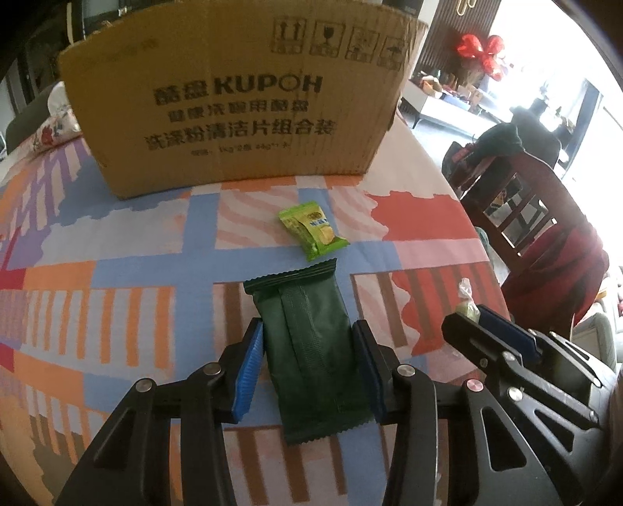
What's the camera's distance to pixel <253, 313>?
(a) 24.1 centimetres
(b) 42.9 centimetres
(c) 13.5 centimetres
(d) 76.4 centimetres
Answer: c
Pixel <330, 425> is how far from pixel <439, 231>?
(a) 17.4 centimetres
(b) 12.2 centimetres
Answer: a
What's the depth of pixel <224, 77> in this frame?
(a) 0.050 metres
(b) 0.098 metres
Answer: b
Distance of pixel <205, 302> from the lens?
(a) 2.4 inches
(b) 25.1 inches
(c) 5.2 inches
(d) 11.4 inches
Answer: c
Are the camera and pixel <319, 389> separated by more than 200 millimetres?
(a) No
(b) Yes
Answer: a
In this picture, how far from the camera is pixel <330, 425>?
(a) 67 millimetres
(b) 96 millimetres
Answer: b
